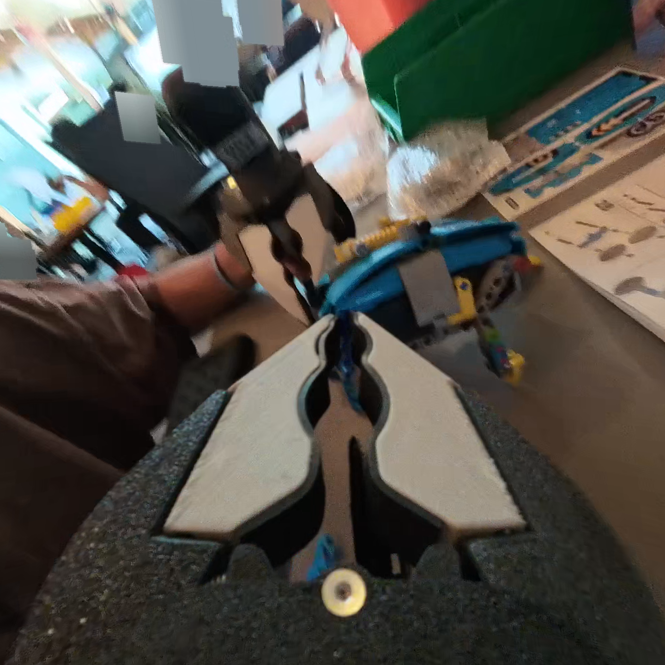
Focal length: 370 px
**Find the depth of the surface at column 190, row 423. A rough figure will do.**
Relative to the camera, the surface at column 190, row 423 sits at a depth of 85 mm.

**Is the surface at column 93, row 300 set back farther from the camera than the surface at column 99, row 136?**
No

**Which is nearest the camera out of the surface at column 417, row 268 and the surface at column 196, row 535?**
Checking the surface at column 417, row 268 against the surface at column 196, row 535, the one with less depth is the surface at column 196, row 535.

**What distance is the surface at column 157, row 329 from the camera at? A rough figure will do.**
The distance between the lens and the surface at column 157, row 329 is 491 mm.

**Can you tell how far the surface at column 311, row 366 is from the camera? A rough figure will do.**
The surface at column 311, row 366 sits 103 mm from the camera.

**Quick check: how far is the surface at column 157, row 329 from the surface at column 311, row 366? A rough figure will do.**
The vector from the surface at column 157, row 329 to the surface at column 311, row 366 has a length of 445 mm.

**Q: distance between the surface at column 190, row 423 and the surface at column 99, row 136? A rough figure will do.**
The estimated distance from the surface at column 99, row 136 to the surface at column 190, row 423 is 1451 mm.

